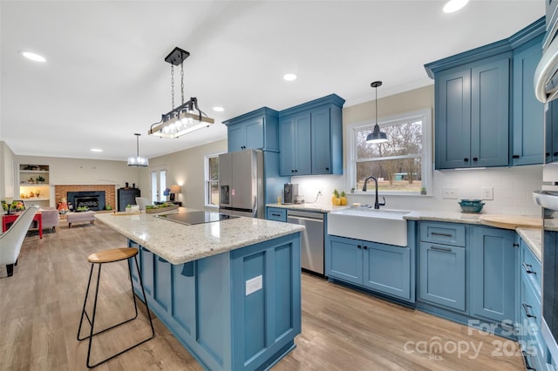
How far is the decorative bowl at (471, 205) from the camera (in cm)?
230.3
